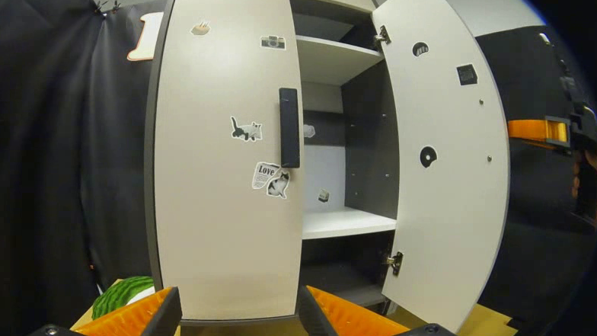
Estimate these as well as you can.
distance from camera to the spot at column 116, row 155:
0.65 m
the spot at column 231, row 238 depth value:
0.37 m
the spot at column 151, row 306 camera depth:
0.09 m
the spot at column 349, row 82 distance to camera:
0.71 m
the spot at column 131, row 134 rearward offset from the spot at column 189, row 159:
0.32 m
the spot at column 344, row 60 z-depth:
0.56 m
